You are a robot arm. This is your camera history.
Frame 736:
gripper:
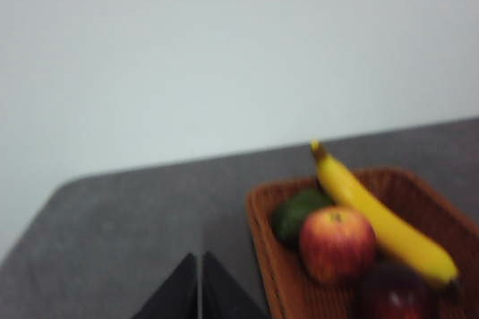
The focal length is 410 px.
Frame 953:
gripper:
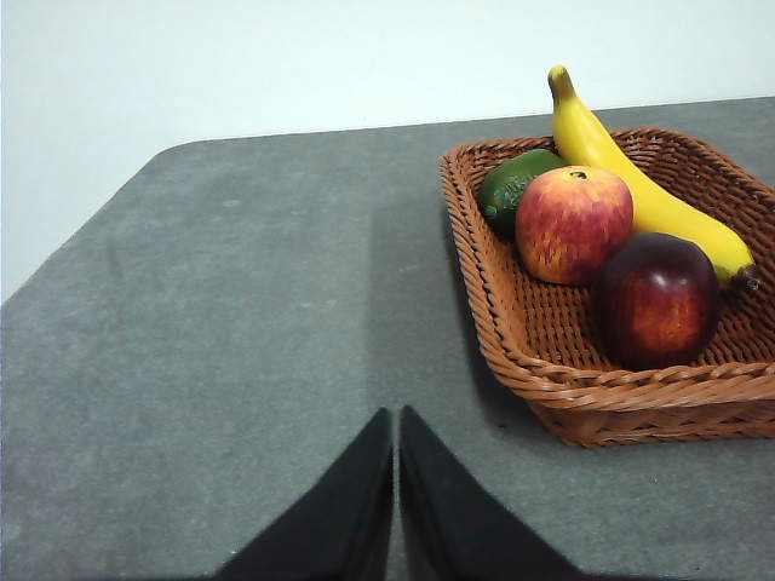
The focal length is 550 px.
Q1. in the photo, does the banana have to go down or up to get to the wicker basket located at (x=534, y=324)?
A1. Down.

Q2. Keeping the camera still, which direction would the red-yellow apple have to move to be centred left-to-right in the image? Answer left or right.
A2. Left.

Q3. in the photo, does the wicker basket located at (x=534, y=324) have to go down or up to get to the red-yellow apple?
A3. Up.

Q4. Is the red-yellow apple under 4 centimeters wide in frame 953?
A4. No.

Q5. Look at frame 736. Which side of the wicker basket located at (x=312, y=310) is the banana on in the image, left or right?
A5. Right.

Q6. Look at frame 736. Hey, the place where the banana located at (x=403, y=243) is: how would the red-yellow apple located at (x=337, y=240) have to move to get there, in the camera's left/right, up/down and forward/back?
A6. Right by 6.5 centimeters, then down by 0.5 centimeters, then forward by 1.6 centimeters.

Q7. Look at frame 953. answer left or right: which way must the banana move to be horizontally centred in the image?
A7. Left.

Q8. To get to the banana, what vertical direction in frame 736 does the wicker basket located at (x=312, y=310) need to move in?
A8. Up.

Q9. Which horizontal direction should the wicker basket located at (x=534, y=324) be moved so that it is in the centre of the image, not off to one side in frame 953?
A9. Left.

